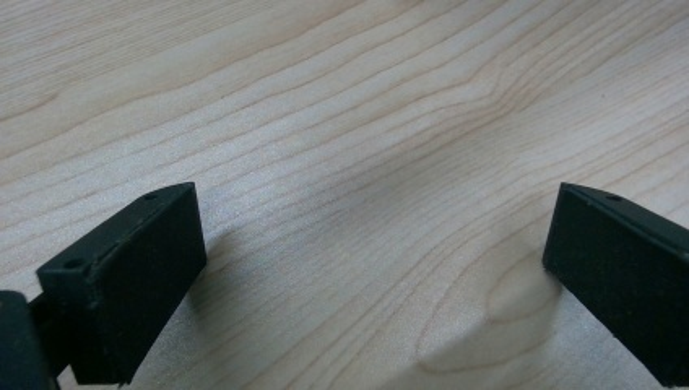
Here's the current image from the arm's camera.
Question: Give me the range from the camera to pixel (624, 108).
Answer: About 4.6 inches.

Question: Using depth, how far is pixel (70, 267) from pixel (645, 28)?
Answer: 7.3 inches

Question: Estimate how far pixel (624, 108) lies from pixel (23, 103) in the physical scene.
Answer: I'd say 7.9 inches.

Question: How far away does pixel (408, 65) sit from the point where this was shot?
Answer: Close to 4.8 inches.

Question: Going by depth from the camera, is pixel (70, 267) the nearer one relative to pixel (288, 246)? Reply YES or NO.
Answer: YES

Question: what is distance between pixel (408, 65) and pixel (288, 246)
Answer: Roughly 2.9 inches.

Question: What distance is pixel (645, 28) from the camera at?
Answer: Approximately 5.1 inches.

